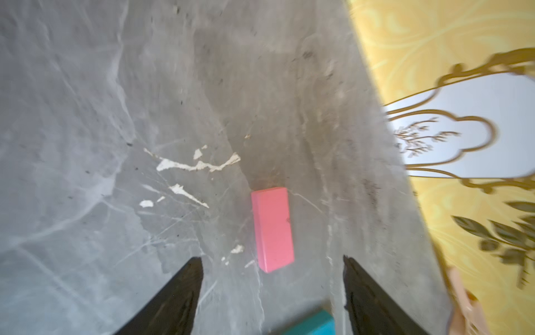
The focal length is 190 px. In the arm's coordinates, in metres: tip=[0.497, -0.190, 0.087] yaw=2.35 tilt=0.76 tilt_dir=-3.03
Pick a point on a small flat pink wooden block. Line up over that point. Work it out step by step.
Small flat pink wooden block: at (272, 229)
Where the gripper would land: (228, 236)
Gap right in the image ~ 0.032 m
Gap up in the image ~ 0.005 m
Image right, in the arm's axes = (cos(yaw), sin(yaw)) = (cos(2.35), sin(2.35)) = (-0.703, 0.711)
Image up, in the arm's axes = (-sin(yaw), cos(yaw)) = (-0.711, -0.703)
Move = gap right * image right + gap up * image up = 0.032 * (-0.703, 0.711) + 0.005 * (-0.711, -0.703) = (-0.026, 0.019) m
Goal = tip + move = (0.497, -0.190) + (-0.026, 0.019) = (0.471, -0.171) m
Distance to move = sqrt((-0.026)**2 + 0.019**2) = 0.032 m
Lined up before the move (within 0.02 m)? 0.032 >= 0.02, so no
